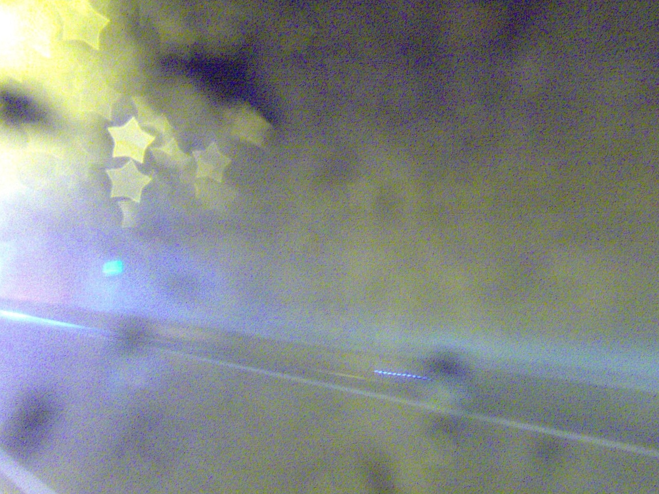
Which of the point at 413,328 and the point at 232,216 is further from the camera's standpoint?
the point at 232,216

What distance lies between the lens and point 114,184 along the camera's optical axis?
47.7 ft

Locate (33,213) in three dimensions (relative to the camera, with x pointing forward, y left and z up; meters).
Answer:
(20.01, 11.13, 1.21)

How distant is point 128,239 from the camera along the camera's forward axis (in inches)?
574

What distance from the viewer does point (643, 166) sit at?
5.39 m

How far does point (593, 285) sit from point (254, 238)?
6504 mm

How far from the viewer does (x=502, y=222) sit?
6559 millimetres

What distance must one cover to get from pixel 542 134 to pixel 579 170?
2.06 feet

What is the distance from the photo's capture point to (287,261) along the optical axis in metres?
9.62

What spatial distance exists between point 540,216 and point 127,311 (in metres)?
11.4

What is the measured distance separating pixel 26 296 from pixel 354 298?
17609 millimetres

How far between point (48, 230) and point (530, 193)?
1801cm

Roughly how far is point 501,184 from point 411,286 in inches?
77.0

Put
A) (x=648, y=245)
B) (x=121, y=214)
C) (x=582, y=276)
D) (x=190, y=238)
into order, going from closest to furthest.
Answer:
(x=648, y=245) < (x=582, y=276) < (x=190, y=238) < (x=121, y=214)

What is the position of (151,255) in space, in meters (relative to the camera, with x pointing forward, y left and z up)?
(13.57, 4.60, -0.23)

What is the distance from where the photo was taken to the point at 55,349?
32.6 ft

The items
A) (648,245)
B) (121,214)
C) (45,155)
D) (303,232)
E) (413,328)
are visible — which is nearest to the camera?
(648,245)

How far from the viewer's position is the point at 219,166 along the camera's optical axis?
10895mm

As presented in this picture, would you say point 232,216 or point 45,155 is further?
point 45,155

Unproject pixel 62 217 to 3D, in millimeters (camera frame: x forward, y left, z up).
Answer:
(17929, 9027, 958)

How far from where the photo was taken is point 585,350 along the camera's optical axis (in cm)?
565

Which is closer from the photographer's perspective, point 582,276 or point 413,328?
point 582,276

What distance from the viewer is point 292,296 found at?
942 cm
